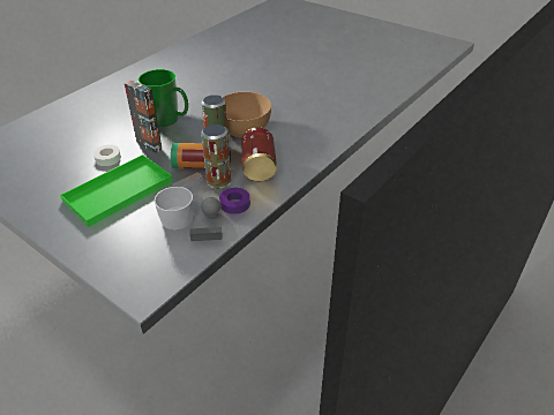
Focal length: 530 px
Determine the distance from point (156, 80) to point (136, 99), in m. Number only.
0.177
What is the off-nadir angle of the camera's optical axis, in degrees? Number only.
49
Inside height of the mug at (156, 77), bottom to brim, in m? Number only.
0.114
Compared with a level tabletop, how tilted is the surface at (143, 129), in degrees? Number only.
90
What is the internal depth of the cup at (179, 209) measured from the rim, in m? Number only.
0.048
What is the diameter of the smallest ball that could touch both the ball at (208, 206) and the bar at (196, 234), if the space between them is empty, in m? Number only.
0.041
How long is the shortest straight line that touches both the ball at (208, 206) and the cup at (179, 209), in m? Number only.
0.015
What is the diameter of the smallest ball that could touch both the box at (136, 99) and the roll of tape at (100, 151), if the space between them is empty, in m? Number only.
0.054
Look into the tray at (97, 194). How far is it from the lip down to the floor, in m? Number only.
0.016
